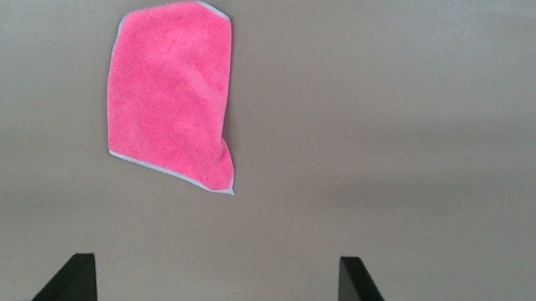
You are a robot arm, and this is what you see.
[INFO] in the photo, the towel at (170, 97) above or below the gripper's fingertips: Above.
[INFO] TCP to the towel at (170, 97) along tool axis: 406 mm.
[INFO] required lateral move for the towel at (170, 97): Left.
